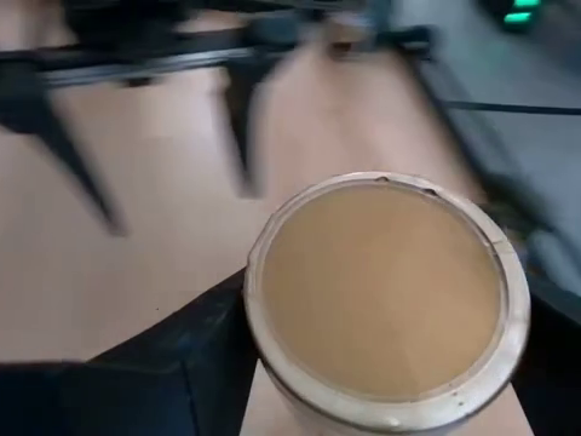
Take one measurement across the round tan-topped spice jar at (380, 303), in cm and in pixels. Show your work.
Actual size ≈ 5.7 cm
Edge pixels: (245, 303), (529, 303)
Apparent size = 529 - 245 = 284 px
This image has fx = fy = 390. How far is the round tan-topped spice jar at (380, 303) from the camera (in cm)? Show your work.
Depth = focal length · actual size / apparent size = 390 · 5.7 / 284 = 7.8 cm
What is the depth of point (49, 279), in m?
0.261
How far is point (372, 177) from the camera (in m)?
0.098
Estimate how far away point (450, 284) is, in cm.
8.2
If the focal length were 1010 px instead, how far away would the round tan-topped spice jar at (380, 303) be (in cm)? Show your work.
Depth = focal length · actual size / apparent size = 1010 · 5.7 / 284 = 20.3 cm
